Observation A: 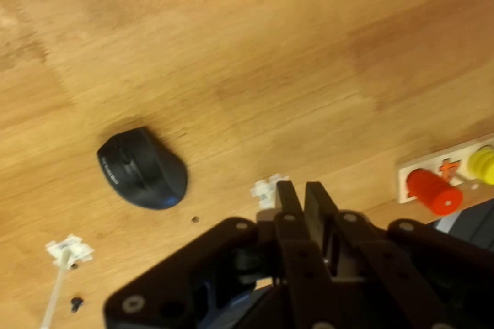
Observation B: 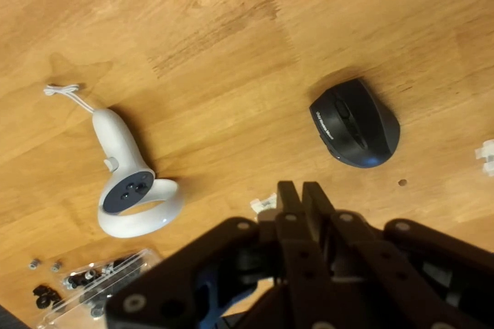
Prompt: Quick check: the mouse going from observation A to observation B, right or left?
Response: right

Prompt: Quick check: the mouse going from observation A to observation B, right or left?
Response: right

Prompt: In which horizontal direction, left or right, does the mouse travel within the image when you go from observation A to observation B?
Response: right

